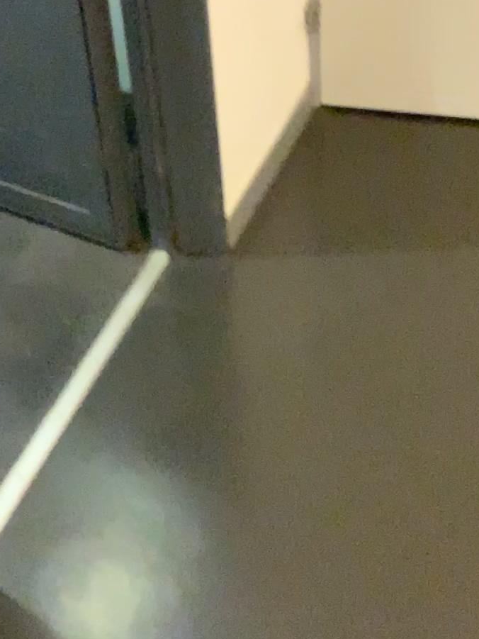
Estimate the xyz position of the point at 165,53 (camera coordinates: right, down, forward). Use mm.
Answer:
(-139, -498, 2106)

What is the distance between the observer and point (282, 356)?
213 cm

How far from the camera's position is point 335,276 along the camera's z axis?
2.31 metres

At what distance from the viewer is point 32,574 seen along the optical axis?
178 cm

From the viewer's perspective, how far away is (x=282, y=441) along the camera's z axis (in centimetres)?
196

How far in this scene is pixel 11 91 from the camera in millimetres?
2320

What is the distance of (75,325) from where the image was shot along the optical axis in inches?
88.4

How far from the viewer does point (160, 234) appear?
240 centimetres

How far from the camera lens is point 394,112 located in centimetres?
280

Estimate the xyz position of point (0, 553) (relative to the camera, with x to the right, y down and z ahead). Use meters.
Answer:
(-0.37, 0.36, 1.81)

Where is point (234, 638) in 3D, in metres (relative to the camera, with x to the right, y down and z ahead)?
(-0.01, 0.45, 1.66)

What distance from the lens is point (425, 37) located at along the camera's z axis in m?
2.66
